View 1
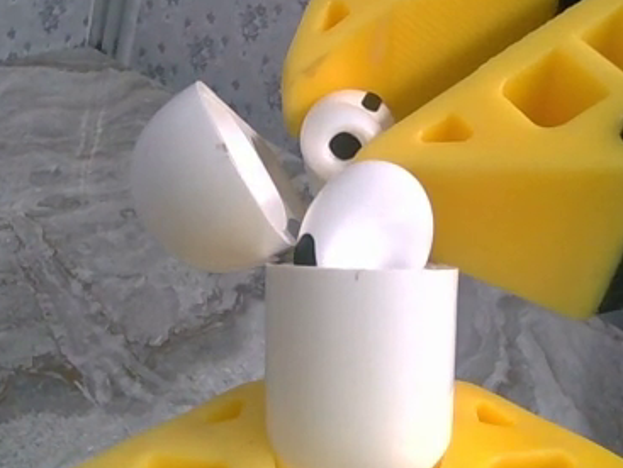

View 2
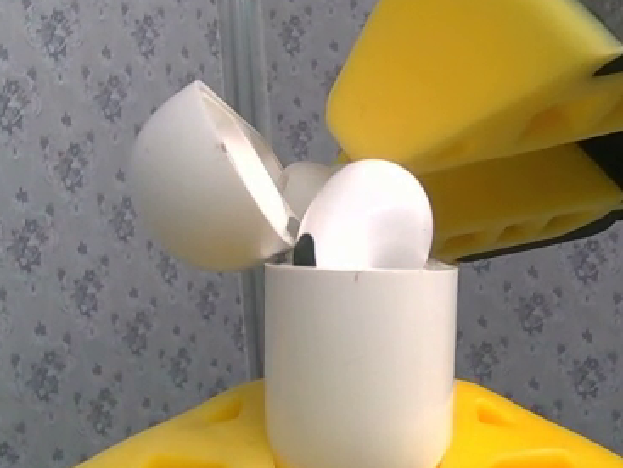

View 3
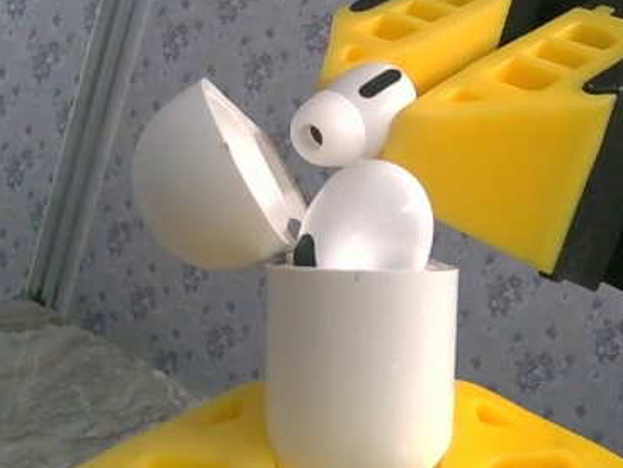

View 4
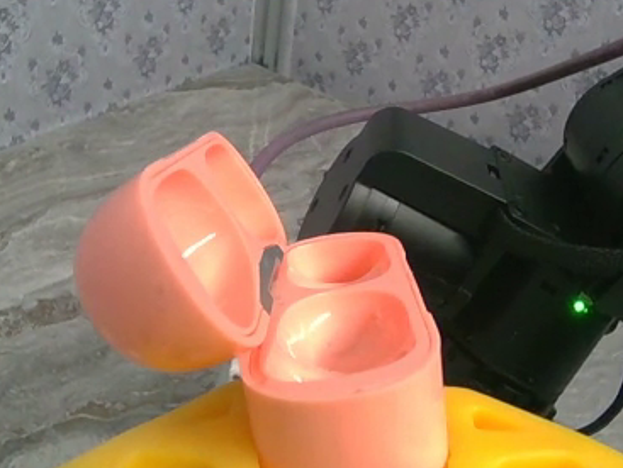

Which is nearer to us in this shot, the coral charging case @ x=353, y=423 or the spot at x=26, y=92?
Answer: coral charging case @ x=353, y=423
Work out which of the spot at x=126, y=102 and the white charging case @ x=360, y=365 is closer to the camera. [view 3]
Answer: white charging case @ x=360, y=365
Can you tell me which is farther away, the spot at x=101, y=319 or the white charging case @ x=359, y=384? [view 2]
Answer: spot at x=101, y=319
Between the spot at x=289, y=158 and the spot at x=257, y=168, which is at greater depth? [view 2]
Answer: spot at x=289, y=158
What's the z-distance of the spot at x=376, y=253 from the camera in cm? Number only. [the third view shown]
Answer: 7.2
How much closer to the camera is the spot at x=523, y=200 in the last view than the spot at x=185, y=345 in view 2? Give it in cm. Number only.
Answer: 61.8
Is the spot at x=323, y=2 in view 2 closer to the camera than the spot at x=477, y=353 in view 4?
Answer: No
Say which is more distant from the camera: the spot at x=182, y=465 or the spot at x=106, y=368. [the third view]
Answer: spot at x=106, y=368
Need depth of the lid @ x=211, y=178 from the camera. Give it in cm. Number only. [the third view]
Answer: 8.2
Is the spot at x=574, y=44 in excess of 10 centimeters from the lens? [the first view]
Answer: No
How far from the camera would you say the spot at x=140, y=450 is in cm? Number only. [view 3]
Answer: 7.3
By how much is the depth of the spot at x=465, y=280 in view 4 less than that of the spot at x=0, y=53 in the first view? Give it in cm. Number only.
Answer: 52.3
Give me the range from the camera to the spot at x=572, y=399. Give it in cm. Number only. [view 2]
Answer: 71.8
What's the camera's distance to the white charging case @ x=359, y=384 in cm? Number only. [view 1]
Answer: 6.6
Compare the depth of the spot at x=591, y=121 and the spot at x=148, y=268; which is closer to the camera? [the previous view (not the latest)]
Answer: spot at x=591, y=121
